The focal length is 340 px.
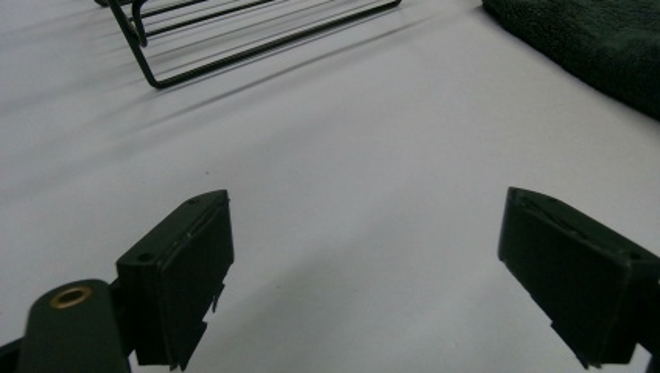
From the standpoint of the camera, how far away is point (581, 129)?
0.203 metres

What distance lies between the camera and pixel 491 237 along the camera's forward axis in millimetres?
158

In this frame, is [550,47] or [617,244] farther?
[550,47]

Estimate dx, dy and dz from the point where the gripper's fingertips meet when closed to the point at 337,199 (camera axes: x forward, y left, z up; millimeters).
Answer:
(50, 6, 1)

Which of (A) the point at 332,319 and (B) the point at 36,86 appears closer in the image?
(A) the point at 332,319

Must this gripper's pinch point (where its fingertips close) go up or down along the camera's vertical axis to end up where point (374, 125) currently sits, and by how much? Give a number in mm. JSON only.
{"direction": "up", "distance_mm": 43}

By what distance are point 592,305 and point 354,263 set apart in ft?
0.296

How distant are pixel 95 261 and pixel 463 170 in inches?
6.96

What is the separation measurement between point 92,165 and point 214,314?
101 millimetres

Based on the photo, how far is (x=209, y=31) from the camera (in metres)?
0.235

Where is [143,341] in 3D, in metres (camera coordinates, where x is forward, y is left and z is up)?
(0.066, 0.037, -0.030)

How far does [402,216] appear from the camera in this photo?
160mm

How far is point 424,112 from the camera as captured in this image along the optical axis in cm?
20.2

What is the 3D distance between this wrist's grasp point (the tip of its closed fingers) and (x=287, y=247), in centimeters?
4.9

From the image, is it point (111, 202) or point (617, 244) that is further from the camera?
point (111, 202)

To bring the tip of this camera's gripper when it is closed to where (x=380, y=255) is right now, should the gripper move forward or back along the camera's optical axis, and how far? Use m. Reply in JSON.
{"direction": "forward", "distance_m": 0.035}

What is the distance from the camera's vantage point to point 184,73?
205 millimetres

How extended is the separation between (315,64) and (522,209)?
0.172 meters

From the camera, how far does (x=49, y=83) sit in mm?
196

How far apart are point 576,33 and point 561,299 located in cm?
24.0

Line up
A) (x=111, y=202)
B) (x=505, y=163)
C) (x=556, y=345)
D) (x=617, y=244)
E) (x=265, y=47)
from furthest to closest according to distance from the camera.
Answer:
(x=265, y=47)
(x=505, y=163)
(x=111, y=202)
(x=556, y=345)
(x=617, y=244)

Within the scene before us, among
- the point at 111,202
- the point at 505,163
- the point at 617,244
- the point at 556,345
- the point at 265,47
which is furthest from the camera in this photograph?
the point at 265,47

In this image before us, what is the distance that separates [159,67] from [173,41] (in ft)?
0.095

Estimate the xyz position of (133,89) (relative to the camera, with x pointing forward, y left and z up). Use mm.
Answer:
(198, 116, 58)

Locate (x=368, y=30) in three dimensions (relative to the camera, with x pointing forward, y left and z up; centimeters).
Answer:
(24.8, -2.8, 11.6)

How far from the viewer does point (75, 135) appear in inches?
6.89

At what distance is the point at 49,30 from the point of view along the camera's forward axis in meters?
0.224
